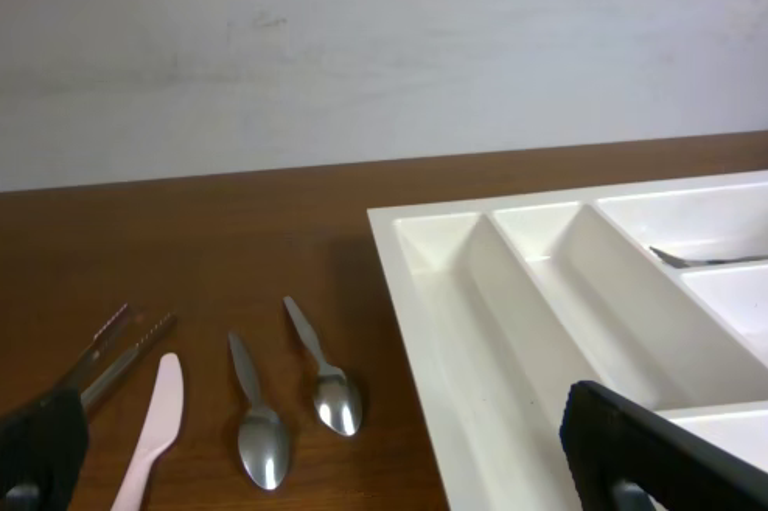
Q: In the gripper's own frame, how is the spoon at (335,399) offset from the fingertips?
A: Shift 0.2 inches right, 5.8 inches down and 6.0 inches forward.
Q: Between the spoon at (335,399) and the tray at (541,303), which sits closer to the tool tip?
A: The spoon — that one's closer.
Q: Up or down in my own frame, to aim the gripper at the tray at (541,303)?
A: For pointing at the tray at (541,303), the required vertical shift in the gripper's frame is down.
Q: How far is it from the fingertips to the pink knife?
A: About 9.6 inches.
